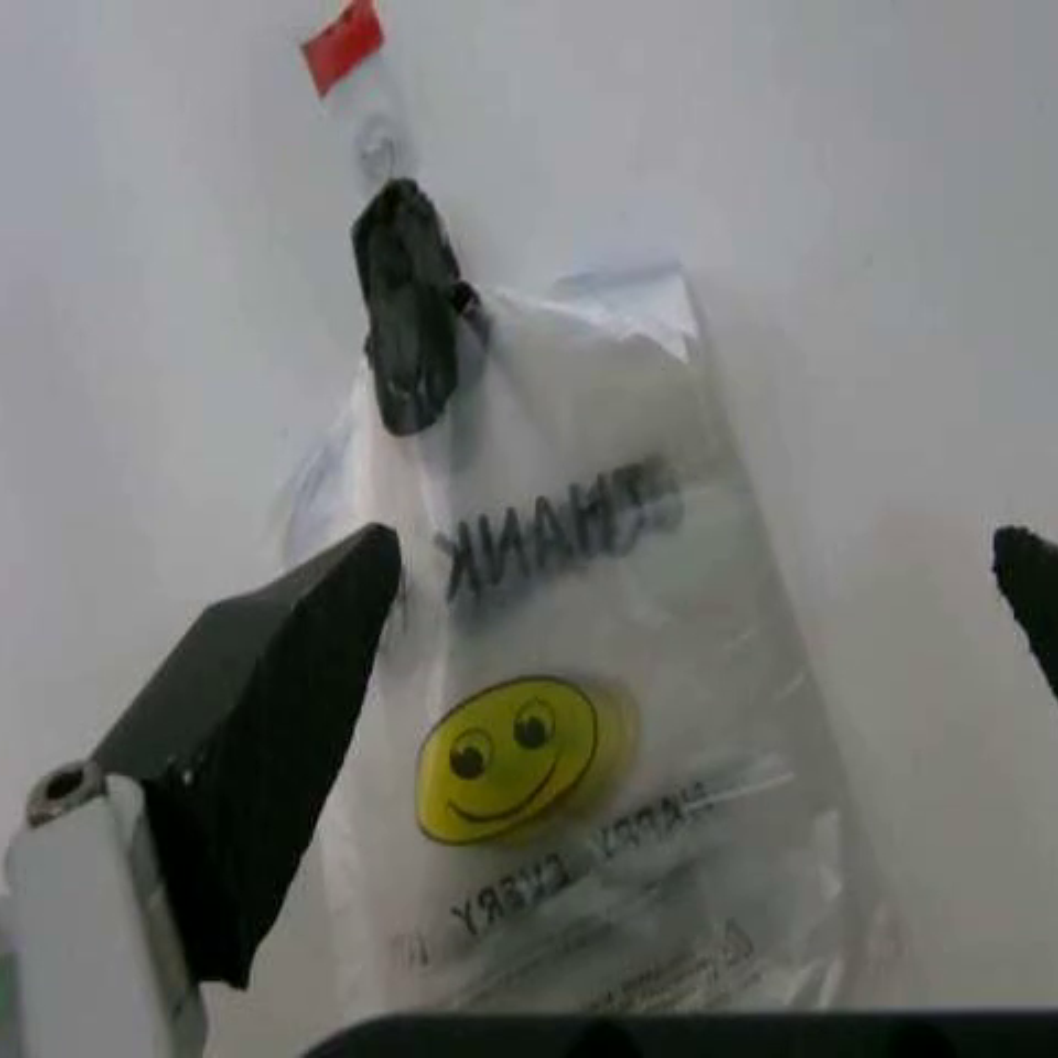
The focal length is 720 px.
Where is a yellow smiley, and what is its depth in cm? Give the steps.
Pixel: (530, 748)
Opposite edges: (416, 795), (619, 709)
Span in the image = √((619 − 416)² + (795 − 709)²) = 220 px
Physical span ≈ 12.0 cm
Depth = focal length × physical span / span in the image = 720 × 12.0 / 220 = 39.3 cm
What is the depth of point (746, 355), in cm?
40.5
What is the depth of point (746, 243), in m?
0.40
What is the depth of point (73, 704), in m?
0.54
